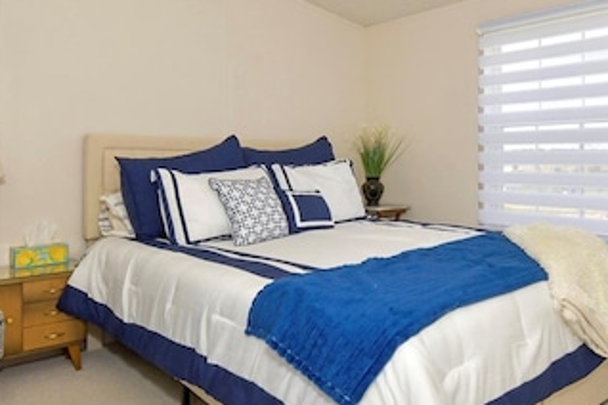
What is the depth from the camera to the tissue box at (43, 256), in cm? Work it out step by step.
Edges: (9, 259), (69, 254)
Physical span across the line of sight ≈ 33.4 cm
Span in pixels = √((69 - 9)² + (259 - 254)²) = 60 px
Focal length ≈ 510 px
Depth = focal length × physical span / span in pixels = 510 × 33.4 / 60 = 283.9 cm
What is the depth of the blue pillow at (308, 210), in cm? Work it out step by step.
Edges: (276, 189), (334, 225)
Physical span across the line of sight ≈ 41.2 cm
Span in pixels = √((334 - 276)² + (225 - 189)²) = 68 px
Depth = focal length × physical span / span in pixels = 510 × 41.2 / 68 = 309.0 cm
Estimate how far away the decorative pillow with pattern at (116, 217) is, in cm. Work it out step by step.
Edges: (118, 191), (118, 236)
Physical span across the line of sight ≈ 26.5 cm
Span in pixels = 236 - 191 = 45 px
Depth = focal length × physical span / span in pixels = 510 × 26.5 / 45 = 300.3 cm
